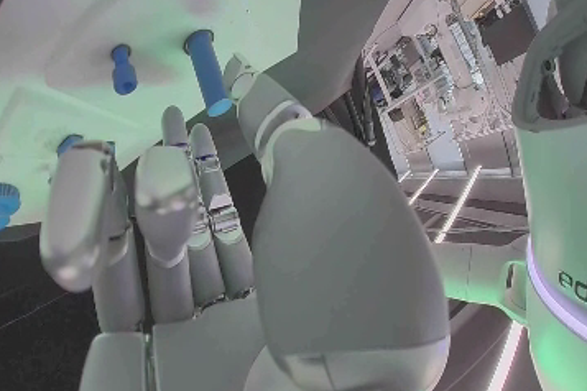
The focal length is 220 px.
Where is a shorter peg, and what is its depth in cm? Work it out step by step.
Position in the image: (124, 68)
Endpoints: (119, 45), (127, 94)
Apparent size = √((127 − 119)² + (94 − 45)²) = 50 px
Actual size ≈ 2.4 cm
Distance = focal length × actual size / apparent size = 220 × 2.4 / 50 = 10.6 cm
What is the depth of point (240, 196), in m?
0.68
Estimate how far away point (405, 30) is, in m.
2.09
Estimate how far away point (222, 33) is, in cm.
14.8
